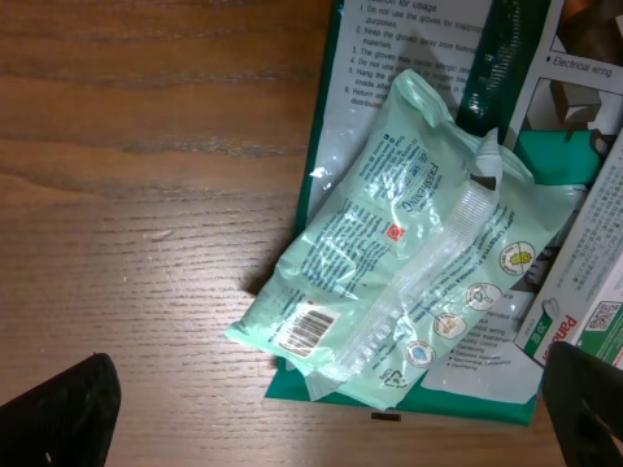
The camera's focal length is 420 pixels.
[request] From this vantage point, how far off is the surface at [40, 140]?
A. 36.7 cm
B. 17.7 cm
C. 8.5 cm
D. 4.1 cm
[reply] B.
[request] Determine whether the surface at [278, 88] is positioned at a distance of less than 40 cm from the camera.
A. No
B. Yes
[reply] B.
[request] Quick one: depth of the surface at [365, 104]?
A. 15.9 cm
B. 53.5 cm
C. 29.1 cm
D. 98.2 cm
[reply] A.
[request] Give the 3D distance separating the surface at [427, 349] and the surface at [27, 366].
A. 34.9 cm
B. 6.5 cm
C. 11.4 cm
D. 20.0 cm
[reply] D.
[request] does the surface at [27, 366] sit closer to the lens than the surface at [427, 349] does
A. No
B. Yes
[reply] A.
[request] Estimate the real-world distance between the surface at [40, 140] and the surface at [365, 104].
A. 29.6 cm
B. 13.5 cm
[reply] B.
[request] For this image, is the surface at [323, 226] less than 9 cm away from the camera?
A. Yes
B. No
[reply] B.
